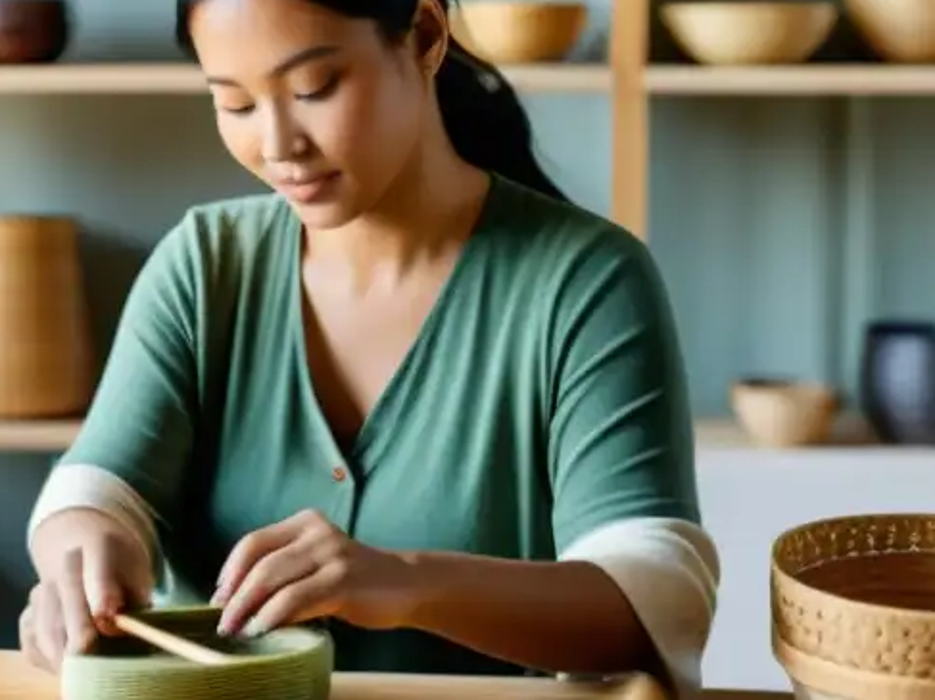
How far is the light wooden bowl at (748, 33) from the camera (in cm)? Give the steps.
Endpoints: (661, 19), (838, 19)
Physical size ~ 24.2 cm
Size in pixels = 838 - 661 = 177 px
Focal length ~ 2280 px
Distance = focal length * physical size / size in pixels = 2280 * 24.2 / 177 = 311.7 cm
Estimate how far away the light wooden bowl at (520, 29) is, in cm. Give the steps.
Endpoints: (453, 20), (587, 20)
Physical size ~ 18.6 cm
Size in pixels = 587 - 453 = 134 px
Distance = focal length * physical size / size in pixels = 2280 * 18.6 / 134 = 316.5 cm
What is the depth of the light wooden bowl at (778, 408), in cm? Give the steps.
Endpoints: (729, 401), (840, 406)
Physical size ~ 15.4 cm
Size in pixels = sqrt((840 - 729)**2 + (406 - 401)**2) = 111 px
Distance = focal length * physical size / size in pixels = 2280 * 15.4 / 111 = 316.3 cm
